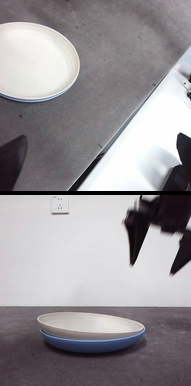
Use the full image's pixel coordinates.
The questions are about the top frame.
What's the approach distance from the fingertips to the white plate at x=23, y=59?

about 324 mm

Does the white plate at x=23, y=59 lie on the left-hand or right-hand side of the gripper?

left

